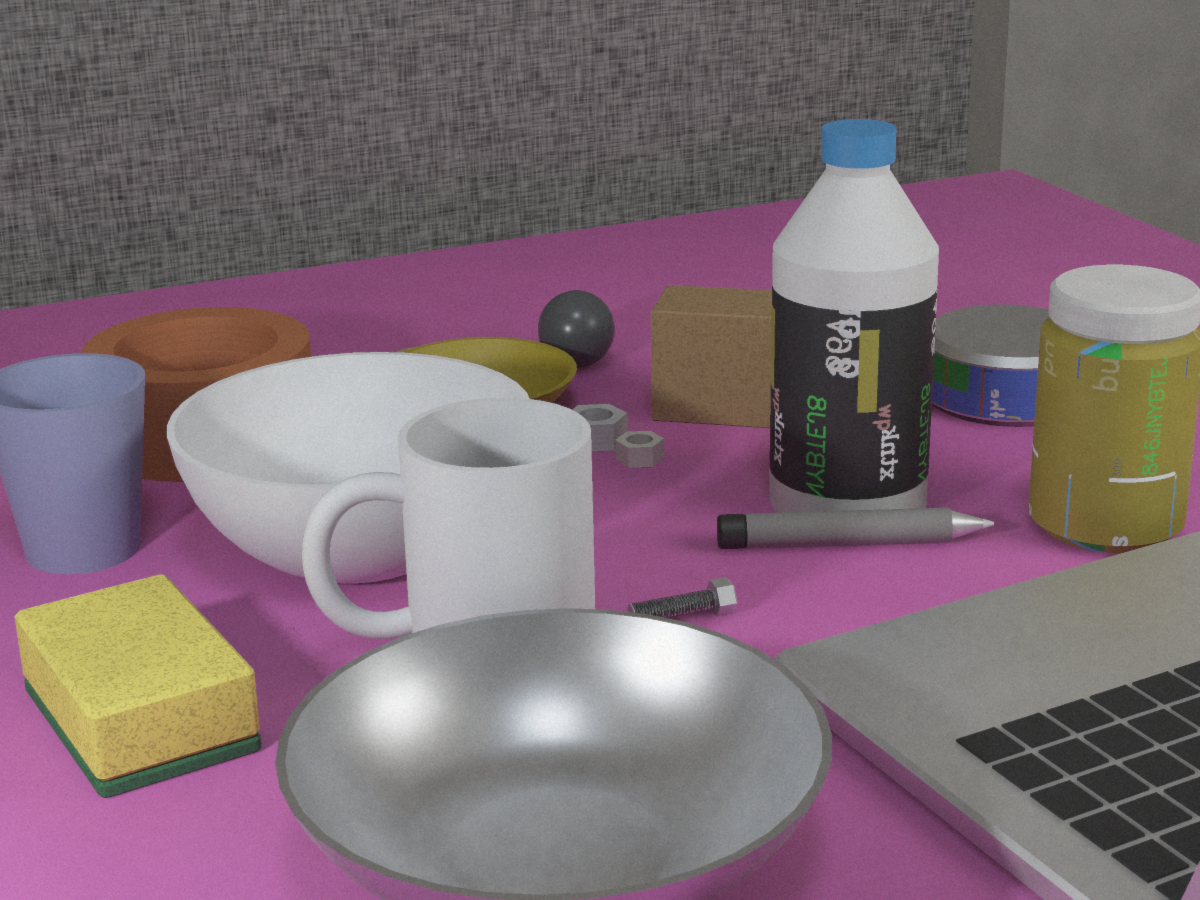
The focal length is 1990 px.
The mug seen at x=473, y=517 from the jar seen at x=1116, y=407, distance?
=> 272mm
distance from the nut seen at x=639, y=449 to pixel x=963, y=589?
=> 179mm
Does the bolt seen at x=692, y=602 lie farther from the camera than the nut seen at x=639, y=449? True or false?
=> false
How much farther off is the jar seen at x=1116, y=407 than the mug seen at x=473, y=517?
=> 107mm
How far away from the viewer does pixel x=963, y=589 sit?
=> 790mm
Tell me if pixel x=1180, y=268 is beyond 690mm from the camera. True or false?
=> true
Say whether pixel x=752, y=735 sits closer to the lens than pixel x=206, y=535 does. True or false?
=> true
